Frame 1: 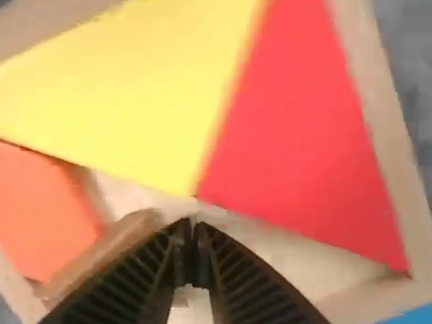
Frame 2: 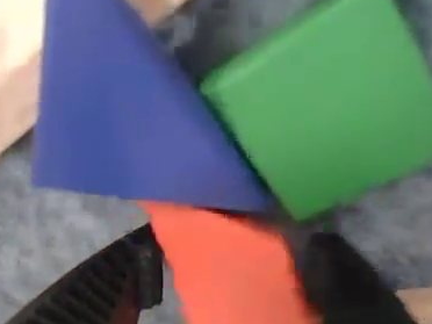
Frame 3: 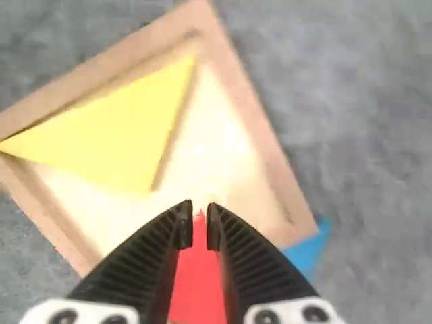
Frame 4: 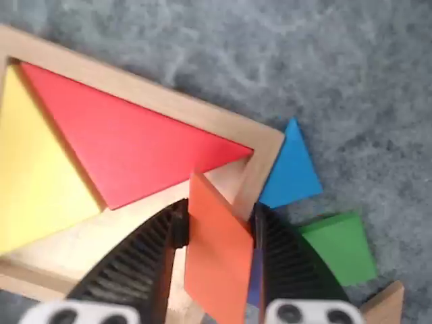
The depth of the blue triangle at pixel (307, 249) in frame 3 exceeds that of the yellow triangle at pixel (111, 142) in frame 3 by 3 cm.
